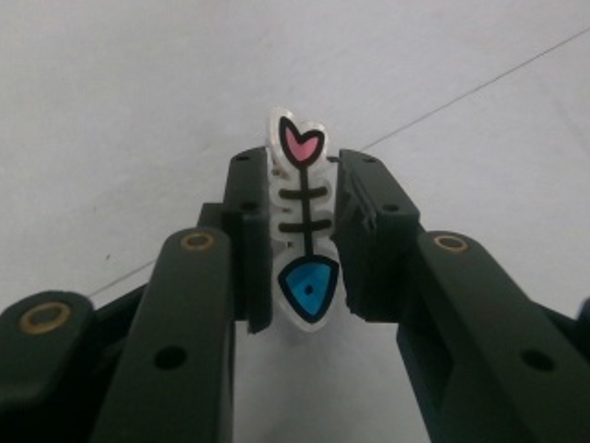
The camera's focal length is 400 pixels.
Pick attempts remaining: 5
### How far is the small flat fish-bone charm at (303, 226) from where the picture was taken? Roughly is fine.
10 cm.

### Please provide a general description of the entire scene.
A dark gripper with two jaws extends over a pale, smooth surface crossed by a thin diagonal line. Between the jaws is a small flat charm shaped like a fish skeleton, with a blue head, black bones and a pink tail.

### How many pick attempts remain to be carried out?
There are 5 pick attempts remaining.

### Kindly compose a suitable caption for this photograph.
A colourful fish-bone charm is positioned between the jaws of a dark gripper.

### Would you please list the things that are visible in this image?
The image shows a dark two-jawed gripper, a fish-bone charm and a pale surface with a thin line across it.

